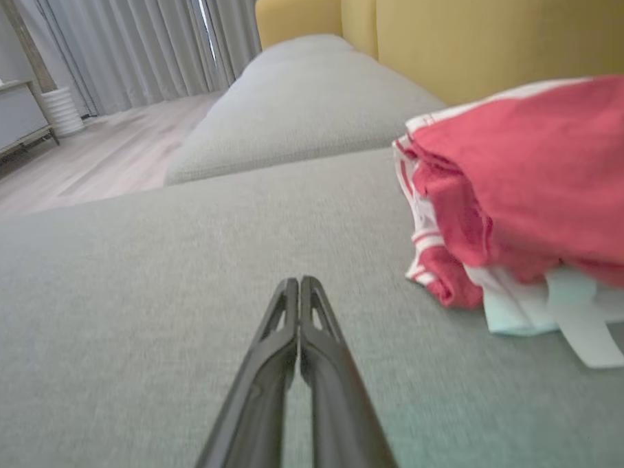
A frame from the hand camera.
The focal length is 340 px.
Prompt: Between the spot at pixel (176, 18) and the spot at pixel (623, 390), what's closest to the camera?
Response: The spot at pixel (623, 390).

Prompt: Between the spot at pixel (518, 364) and the spot at pixel (510, 42), what's closest to the camera?
Response: The spot at pixel (518, 364).

Prompt: Between the spot at pixel (74, 73) and the spot at pixel (47, 457), what's closest to the camera?
Response: The spot at pixel (47, 457).

Prompt: 20 inches — is the spot at pixel (477, 309) closer than that to the camera? (Y/N)
Response: Y.

Prompt: What's the distance between the spot at pixel (74, 73) and the spot at pixel (623, 390) (inches)? Round it. Write numbers in words.
Response: One hundred seventy-three inches.

Prompt: Length of the straight line joining the spot at pixel (477, 309) and the spot at pixel (47, 457) (inches)? Round it. Write numbers in words.
Response: Nine inches.

